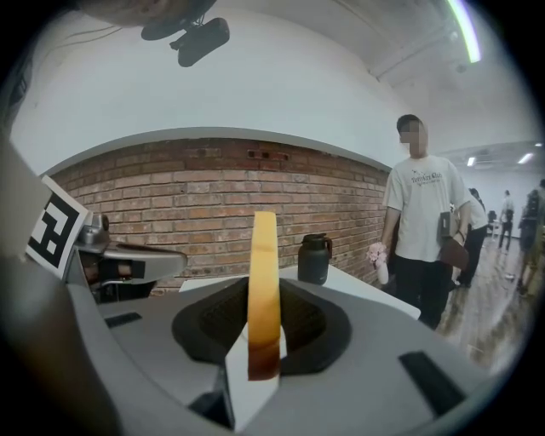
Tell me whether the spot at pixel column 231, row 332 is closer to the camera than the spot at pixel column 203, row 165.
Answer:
yes
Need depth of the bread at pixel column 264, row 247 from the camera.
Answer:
11.1 cm
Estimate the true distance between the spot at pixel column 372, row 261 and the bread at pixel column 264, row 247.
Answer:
83.8 cm
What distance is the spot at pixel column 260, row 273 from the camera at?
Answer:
10.0 cm
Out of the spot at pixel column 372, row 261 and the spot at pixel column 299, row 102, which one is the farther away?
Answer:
the spot at pixel column 372, row 261
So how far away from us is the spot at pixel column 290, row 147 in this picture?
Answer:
67.0 cm
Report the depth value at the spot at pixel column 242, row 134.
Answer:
50.8 cm
